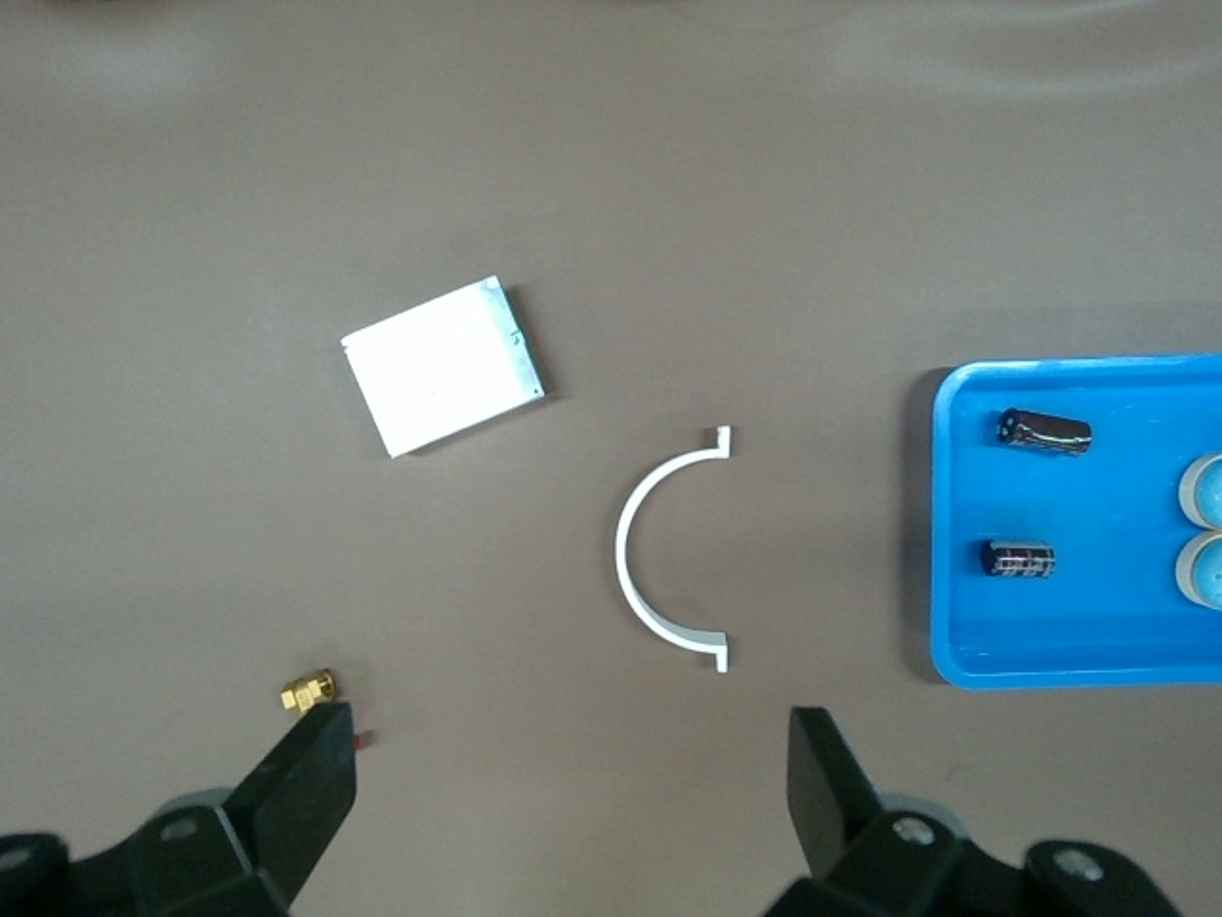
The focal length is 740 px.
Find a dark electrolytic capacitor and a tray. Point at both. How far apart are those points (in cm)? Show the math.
Dark electrolytic capacitor: at (1020, 428), depth: about 57.9 cm
Tray: at (1110, 619), depth: about 62.2 cm
Offset across the image: about 18.8 cm
Depth offset = 62.2 - 57.9 = 4.3 cm
Total distance = sqrt(offset across the image^2 + depth offset^2) = sqrt(18.8^2 + 4.3^2) = 19.3 cm
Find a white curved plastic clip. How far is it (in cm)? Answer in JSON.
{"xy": [701, 640], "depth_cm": 60.3}
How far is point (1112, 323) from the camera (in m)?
0.600
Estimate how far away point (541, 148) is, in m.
0.587
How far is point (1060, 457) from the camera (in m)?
0.608
